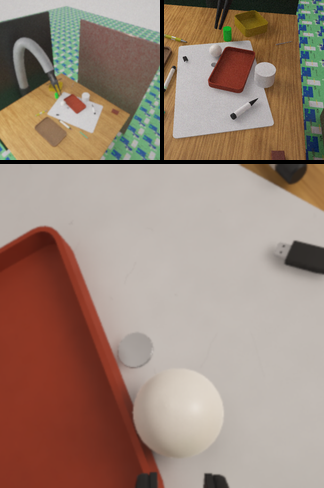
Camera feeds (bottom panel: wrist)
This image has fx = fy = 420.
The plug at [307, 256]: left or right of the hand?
right
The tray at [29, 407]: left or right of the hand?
left
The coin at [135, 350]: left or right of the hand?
left
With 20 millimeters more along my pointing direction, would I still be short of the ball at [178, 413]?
yep
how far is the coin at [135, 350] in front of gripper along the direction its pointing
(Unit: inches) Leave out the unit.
4.6
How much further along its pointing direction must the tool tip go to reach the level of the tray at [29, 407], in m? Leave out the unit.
0.109
